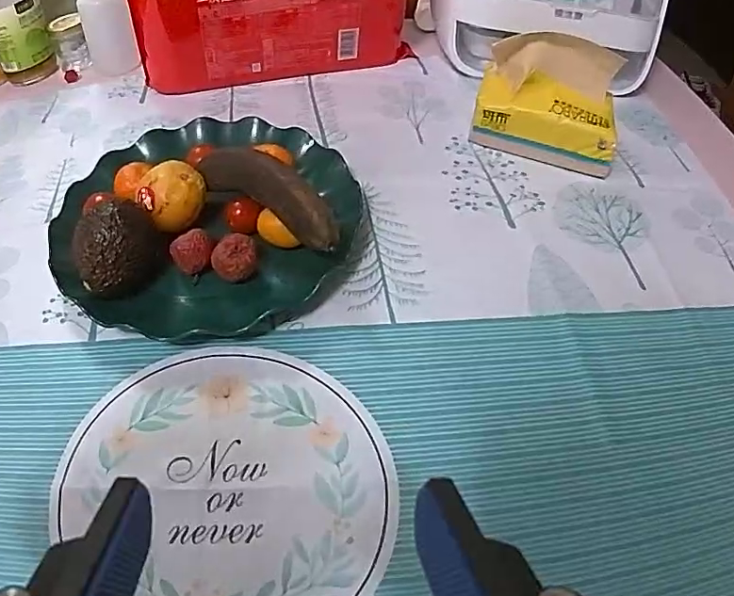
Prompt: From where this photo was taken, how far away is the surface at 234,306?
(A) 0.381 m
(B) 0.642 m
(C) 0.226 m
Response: A

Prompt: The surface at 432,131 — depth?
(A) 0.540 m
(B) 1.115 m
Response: A

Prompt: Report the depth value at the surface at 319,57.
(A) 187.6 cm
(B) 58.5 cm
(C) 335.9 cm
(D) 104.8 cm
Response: B

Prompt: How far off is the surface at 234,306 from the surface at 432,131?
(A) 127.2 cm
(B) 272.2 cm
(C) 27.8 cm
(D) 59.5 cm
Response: C

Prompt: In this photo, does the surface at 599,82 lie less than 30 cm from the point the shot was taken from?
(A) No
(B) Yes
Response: A

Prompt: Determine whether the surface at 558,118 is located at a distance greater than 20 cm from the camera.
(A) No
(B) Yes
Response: B

